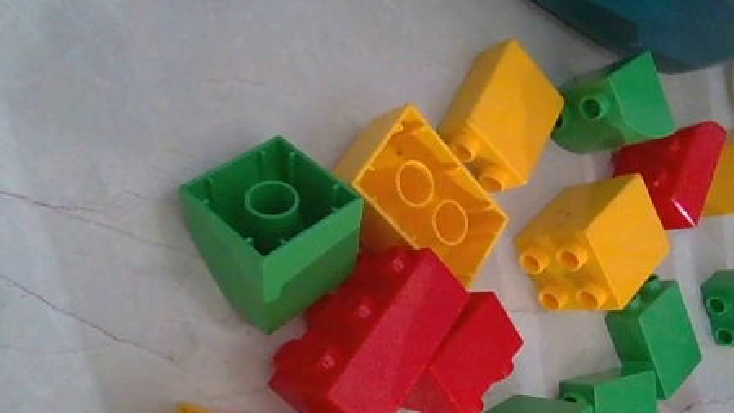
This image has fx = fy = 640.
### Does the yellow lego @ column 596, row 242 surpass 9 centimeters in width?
No

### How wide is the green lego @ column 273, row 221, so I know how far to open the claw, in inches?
About 1.6 inches

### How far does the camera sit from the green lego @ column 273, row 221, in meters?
About 0.151 meters

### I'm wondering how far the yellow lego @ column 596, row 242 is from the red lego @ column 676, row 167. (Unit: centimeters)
About 6.2 centimeters

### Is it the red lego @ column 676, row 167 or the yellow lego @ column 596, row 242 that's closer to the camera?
The yellow lego

